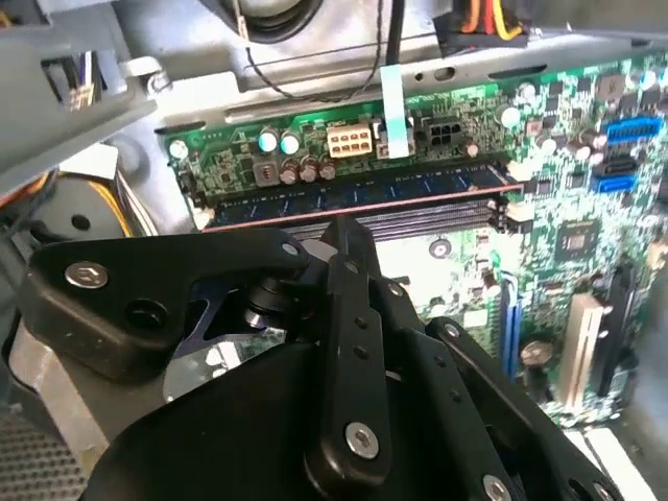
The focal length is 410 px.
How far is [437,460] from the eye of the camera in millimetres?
68

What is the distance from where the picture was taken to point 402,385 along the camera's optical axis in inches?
3.46

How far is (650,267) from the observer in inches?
8.81

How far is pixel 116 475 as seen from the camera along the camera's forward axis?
5.0 cm

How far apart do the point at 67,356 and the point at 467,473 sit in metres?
0.066

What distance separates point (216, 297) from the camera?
9.4cm

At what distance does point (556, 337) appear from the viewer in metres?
0.250

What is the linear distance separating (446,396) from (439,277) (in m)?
0.155

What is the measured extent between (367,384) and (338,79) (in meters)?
0.150

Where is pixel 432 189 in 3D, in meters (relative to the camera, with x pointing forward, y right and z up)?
(0.175, 0.042, 0.026)

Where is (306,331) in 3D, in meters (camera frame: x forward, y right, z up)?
(0.100, -0.006, -0.020)

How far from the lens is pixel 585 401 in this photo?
0.279 meters

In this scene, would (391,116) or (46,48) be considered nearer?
(46,48)

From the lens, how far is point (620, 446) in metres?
0.280

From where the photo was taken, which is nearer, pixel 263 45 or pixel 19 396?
pixel 19 396

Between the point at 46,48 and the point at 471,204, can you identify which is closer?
the point at 46,48

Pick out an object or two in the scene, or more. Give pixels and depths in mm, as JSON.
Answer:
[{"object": "ram", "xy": [360, 194], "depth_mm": 179}]

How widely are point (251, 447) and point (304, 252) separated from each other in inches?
2.41
